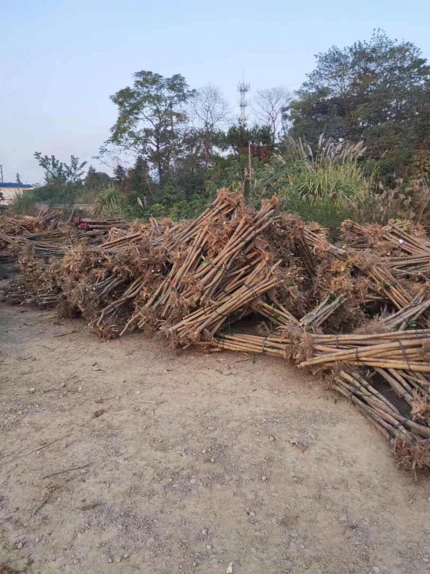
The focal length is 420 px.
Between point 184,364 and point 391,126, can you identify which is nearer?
point 184,364

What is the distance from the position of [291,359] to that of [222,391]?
674mm

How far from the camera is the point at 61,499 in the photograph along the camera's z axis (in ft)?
7.09

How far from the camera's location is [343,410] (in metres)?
2.96

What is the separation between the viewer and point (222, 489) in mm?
2236

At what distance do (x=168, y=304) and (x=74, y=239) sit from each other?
3447mm

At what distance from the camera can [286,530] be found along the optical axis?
198 centimetres

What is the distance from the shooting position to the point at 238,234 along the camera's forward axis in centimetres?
395

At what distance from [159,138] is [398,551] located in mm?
15896

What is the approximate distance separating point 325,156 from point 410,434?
8.85 m

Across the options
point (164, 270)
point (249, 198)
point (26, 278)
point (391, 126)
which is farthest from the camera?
point (391, 126)

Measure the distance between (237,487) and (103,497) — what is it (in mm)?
711

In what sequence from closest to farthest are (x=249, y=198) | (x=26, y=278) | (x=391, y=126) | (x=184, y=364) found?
(x=184, y=364), (x=26, y=278), (x=249, y=198), (x=391, y=126)

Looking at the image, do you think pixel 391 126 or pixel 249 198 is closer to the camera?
pixel 249 198

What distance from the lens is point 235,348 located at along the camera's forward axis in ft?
12.6

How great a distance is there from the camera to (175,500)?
7.09 feet

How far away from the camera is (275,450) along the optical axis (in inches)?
101

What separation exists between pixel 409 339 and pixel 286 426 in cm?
108

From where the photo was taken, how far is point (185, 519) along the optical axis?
2.04 m

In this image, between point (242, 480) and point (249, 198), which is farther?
point (249, 198)

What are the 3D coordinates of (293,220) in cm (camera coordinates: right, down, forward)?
(82, -69, 432)

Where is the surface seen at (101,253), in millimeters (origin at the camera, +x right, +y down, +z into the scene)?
(-1294, -381, 4754)

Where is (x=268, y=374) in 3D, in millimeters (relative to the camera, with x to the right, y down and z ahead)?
(452, 741, 3514)
